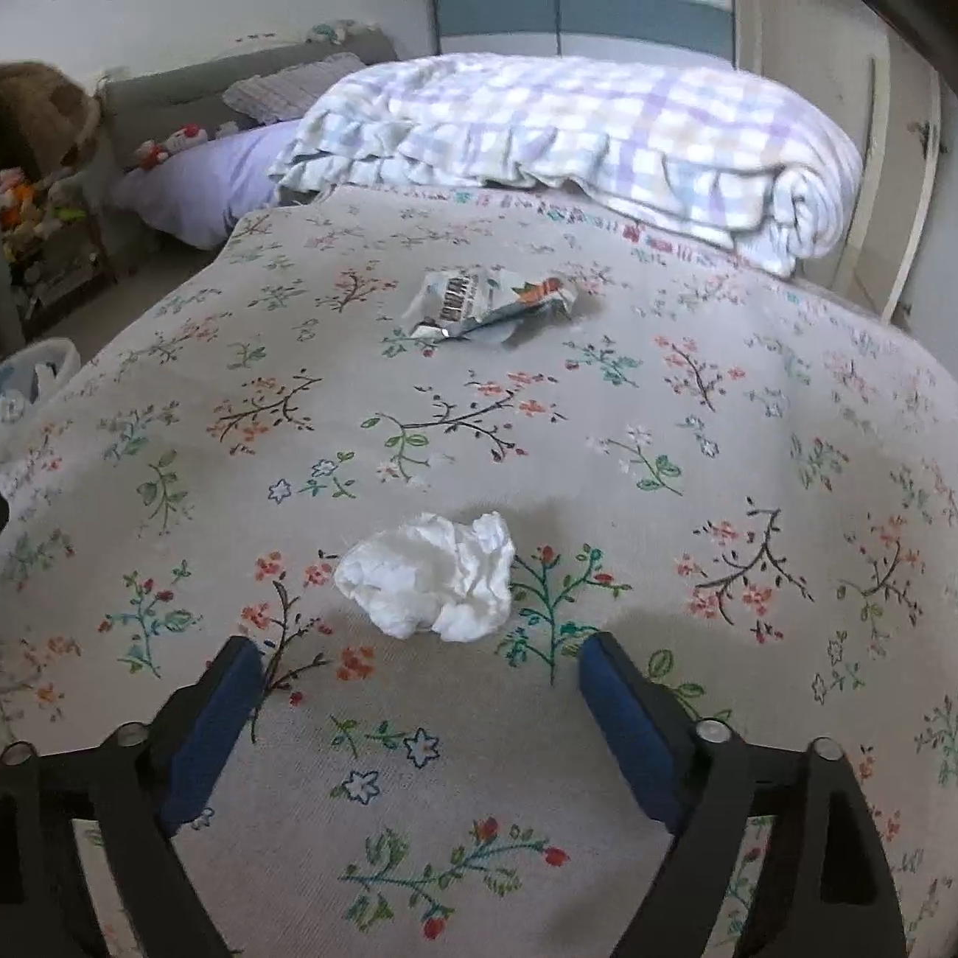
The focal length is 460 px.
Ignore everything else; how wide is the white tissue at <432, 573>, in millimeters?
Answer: 44 mm.
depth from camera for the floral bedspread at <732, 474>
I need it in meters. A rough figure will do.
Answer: 0.15 m.
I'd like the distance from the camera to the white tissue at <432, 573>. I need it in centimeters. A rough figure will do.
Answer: 11 cm.
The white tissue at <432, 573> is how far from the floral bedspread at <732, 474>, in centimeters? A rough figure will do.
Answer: 13 cm.
